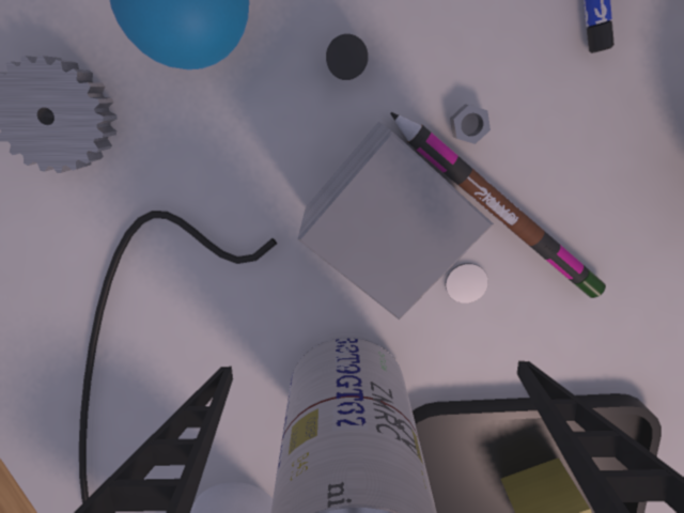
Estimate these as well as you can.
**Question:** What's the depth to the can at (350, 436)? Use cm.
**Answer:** I'd estimate 18.8 cm.

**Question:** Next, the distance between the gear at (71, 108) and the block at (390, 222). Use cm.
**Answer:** Just about 15.1 cm.

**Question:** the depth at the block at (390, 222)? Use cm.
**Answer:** Maybe 18.8 cm.

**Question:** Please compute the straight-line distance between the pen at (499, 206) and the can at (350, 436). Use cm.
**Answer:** Somewhere around 13.0 cm.

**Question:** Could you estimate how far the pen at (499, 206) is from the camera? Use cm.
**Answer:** Approximately 23.3 cm.

